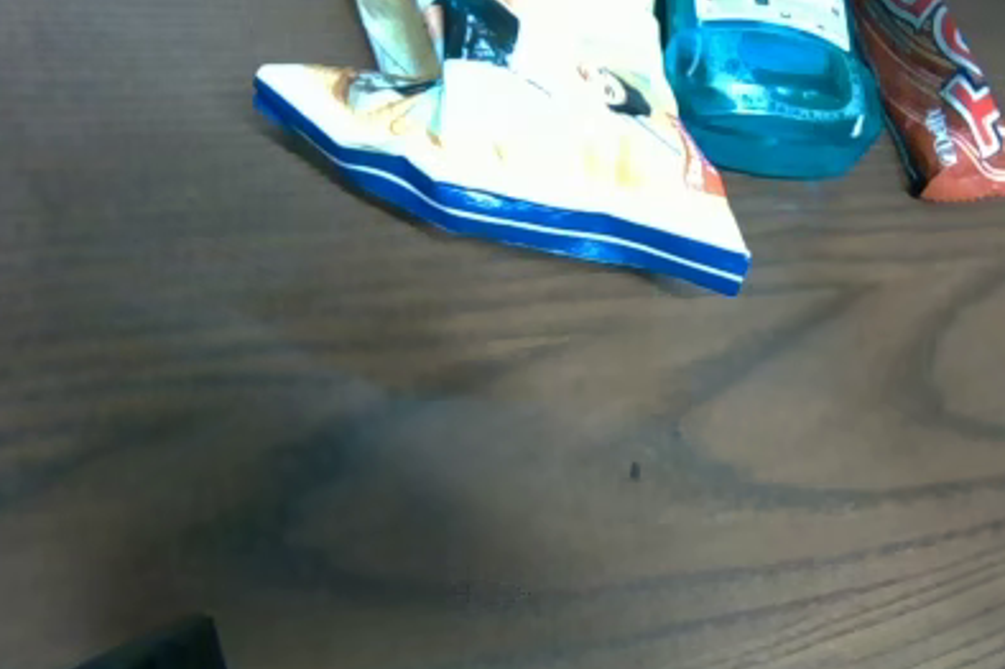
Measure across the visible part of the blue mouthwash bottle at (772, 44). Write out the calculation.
Actual span ≈ 6.6 cm
Opposite edges: (667, 44), (853, 44)
Span in pixels = 853 − 667 = 186 px
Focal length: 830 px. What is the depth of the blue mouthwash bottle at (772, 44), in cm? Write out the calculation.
Distance = focal length × actual span ÷ span in pixels = 830 × 6.6 ÷ 186 = 29.5 cm
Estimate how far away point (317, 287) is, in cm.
23.3
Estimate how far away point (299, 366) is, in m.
0.22
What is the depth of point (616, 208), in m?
0.21
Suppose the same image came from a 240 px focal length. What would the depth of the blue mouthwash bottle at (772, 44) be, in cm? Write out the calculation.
Distance = focal length × actual span ÷ span in pixels = 240 × 6.6 ÷ 186 = 8.5 cm
